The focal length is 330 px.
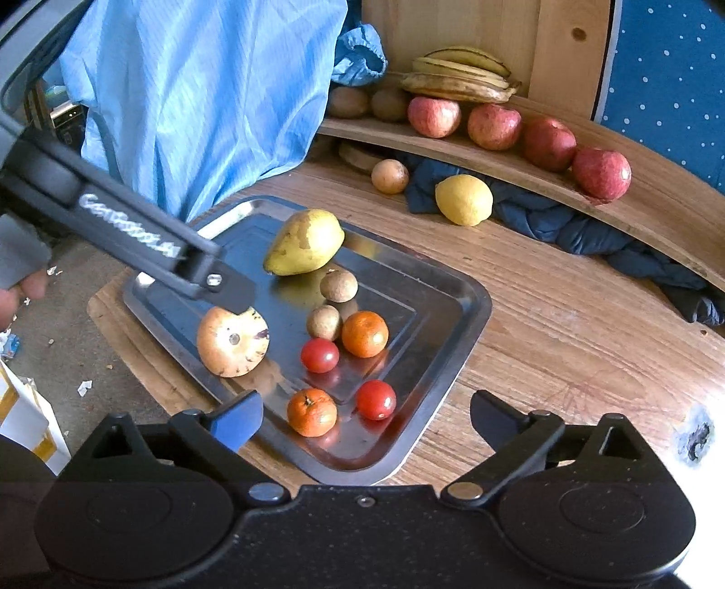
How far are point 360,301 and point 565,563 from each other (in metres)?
0.247

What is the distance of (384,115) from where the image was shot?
39.4 centimetres

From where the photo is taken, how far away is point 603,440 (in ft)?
0.217

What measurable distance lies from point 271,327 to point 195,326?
66mm

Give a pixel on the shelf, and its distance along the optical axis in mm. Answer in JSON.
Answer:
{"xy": [635, 204], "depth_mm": 291}

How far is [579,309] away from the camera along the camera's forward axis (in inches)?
10.60

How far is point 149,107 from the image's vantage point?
0.260 metres

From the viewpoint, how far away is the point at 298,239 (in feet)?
0.864

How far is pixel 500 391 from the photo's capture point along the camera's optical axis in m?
0.219

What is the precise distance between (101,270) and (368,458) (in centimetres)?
185.7

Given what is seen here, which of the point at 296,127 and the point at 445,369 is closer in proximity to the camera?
the point at 445,369

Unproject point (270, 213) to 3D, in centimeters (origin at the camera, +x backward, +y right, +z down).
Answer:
(-35.8, -10.6, -11.0)

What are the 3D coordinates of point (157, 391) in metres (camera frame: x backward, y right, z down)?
(-0.212, -0.153, 0.058)

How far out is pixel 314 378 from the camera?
0.738 feet

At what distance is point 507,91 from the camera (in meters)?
0.321

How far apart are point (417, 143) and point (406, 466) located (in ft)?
1.092

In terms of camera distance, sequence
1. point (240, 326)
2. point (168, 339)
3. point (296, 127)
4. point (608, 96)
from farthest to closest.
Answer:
point (296, 127), point (608, 96), point (168, 339), point (240, 326)

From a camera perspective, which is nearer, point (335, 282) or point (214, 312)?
point (214, 312)
